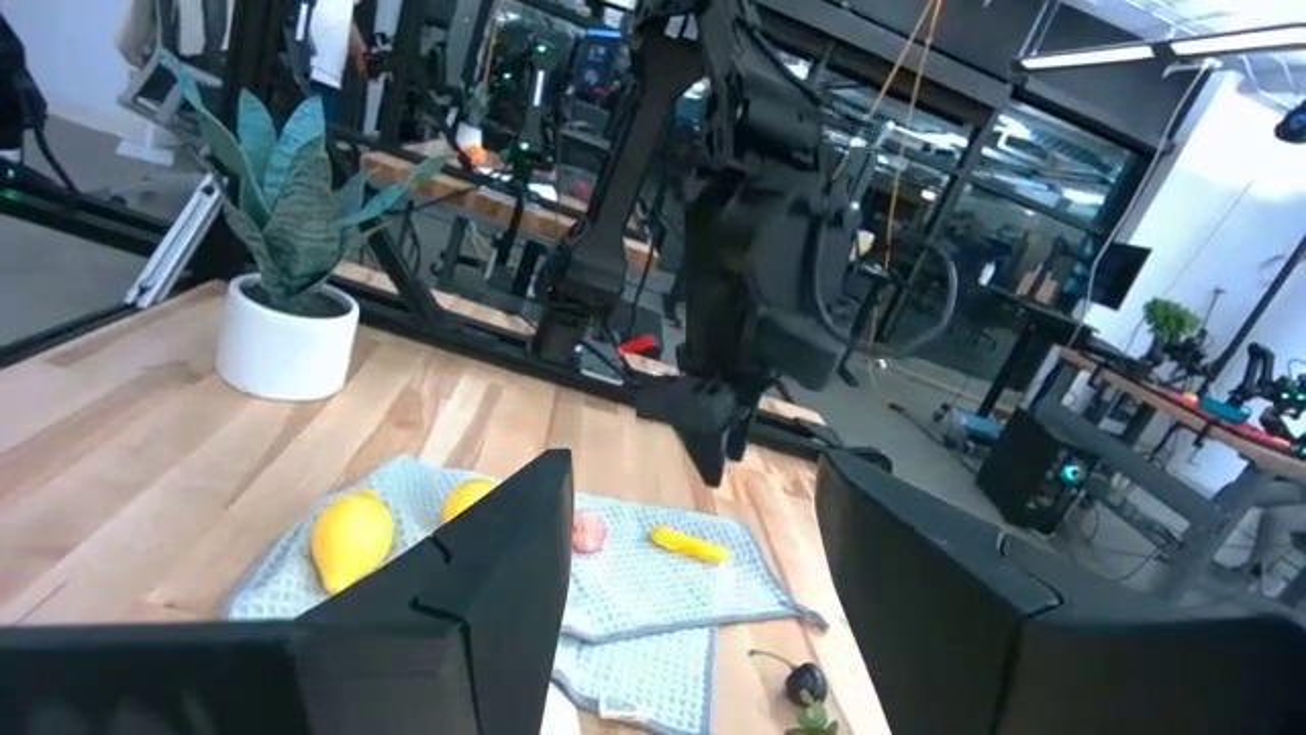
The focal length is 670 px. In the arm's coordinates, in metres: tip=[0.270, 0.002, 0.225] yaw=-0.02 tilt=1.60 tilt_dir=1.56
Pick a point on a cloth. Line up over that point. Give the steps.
Cloth: at (649, 599)
Spot straight below the gripper: below the picture
Offset right in the picture ≈ 0.076 m
Offset up in the picture ≈ 0.290 m
Picture right, in the arm's axes = (cos(yaw), sin(yaw)) = (cos(-0.02), sin(-0.02)) = (1.000, -0.020)
Picture up, in the arm's axes = (-sin(yaw), cos(yaw)) = (0.020, 1.000)
Move = offset right · picture right + offset up · picture up = 0.076 · (1.000, -0.020) + 0.290 · (0.020, 1.000) = (0.082, 0.288) m
Target = tip + move = (0.270, 0.002) + (0.082, 0.288) = (0.352, 0.290) m
Distance to move = √(0.082² + 0.288²) = 0.299 m
Lined up to begin with (within 0.02 m)? 0.299 ≥ 0.02, so no
